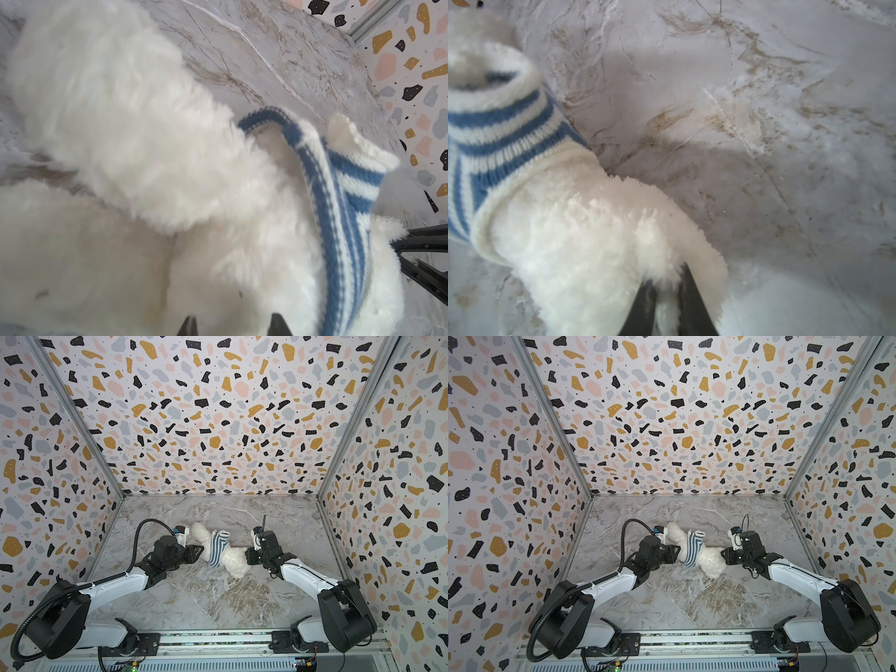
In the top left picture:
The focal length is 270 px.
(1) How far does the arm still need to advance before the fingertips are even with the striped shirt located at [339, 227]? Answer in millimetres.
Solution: About 23 mm along the axis.
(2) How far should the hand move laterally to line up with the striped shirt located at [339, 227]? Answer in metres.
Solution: Best guess: 0.043 m to the right.
